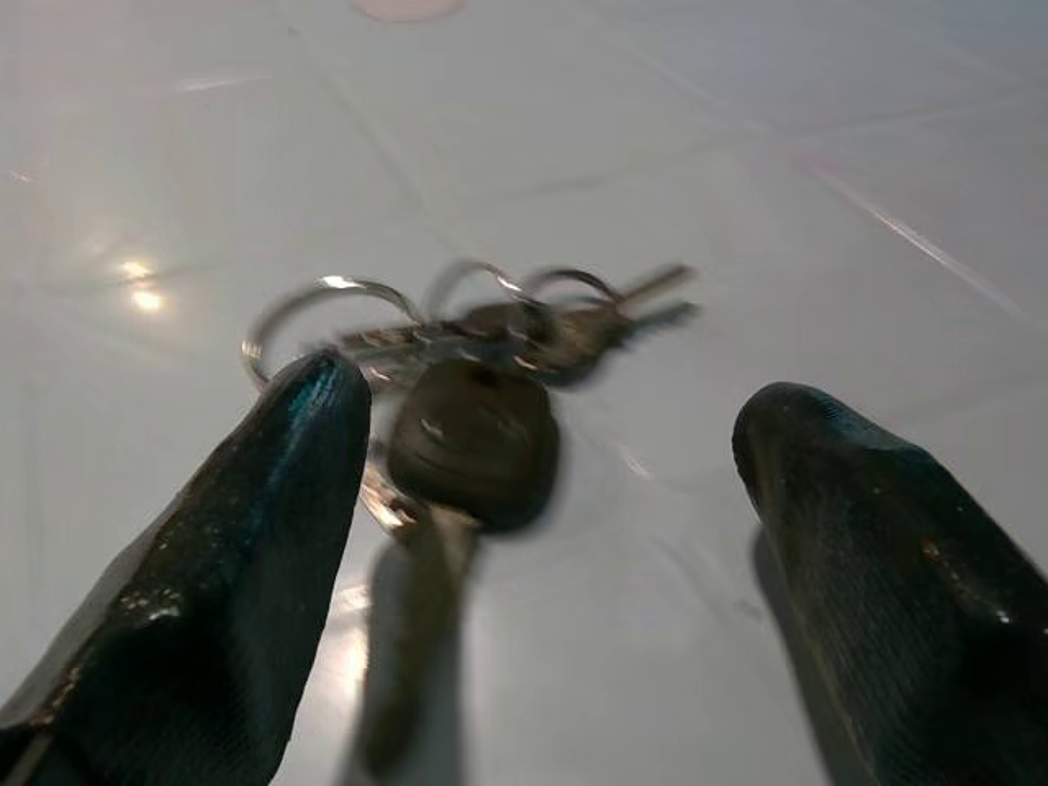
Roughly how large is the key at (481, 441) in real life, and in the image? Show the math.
Actual size ≈ 3.5 cm
Edge pixels: (403, 403), (554, 477)
Apparent size = √((554 − 403)² + (477 − 403)²) = 168 px
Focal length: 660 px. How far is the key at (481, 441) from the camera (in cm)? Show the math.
Distance from the camera = focal length × actual size ÷ apparent size = 660 × 3.5 ÷ 168 = 13.8 cm
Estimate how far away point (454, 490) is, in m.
0.124
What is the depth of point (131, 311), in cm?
16.4
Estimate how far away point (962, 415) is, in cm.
13.7
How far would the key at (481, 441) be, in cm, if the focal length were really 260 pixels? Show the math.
Distance from the camera = focal length × actual size ÷ apparent size = 260 × 3.5 ÷ 168 = 5.4 cm
